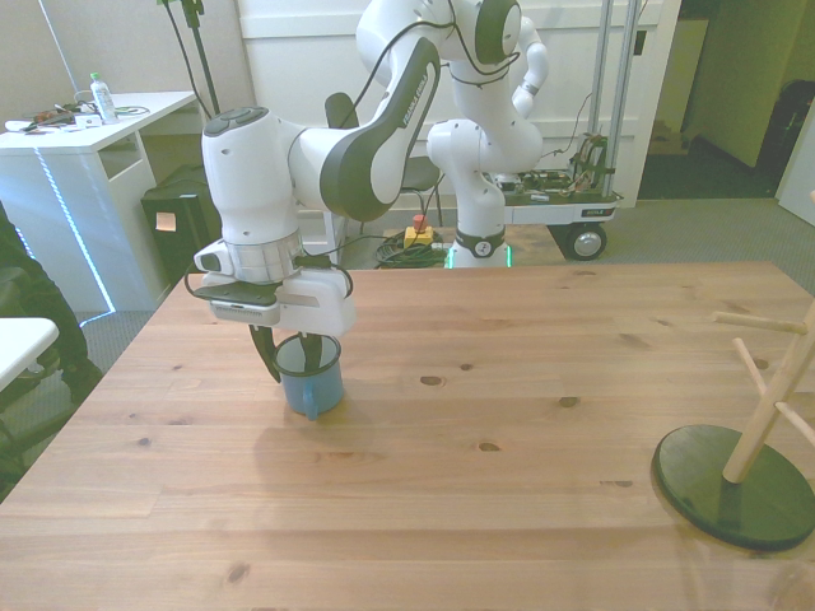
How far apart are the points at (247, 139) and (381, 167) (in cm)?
13.7
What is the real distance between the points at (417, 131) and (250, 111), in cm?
19.2
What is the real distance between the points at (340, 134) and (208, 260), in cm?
21.5
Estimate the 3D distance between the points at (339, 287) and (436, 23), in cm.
37.9
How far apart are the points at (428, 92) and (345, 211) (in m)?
0.20
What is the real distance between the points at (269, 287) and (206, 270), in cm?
8.9
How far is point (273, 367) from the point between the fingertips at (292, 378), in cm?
3.1
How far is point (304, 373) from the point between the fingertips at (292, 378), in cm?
4.0
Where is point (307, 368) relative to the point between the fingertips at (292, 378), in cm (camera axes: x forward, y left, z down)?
-3.7, -2.9, -1.9
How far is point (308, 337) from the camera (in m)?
0.63
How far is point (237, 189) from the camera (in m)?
0.51
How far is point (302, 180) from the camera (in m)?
0.56
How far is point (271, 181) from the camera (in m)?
0.52
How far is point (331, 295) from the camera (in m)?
0.57
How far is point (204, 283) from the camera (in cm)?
62.6
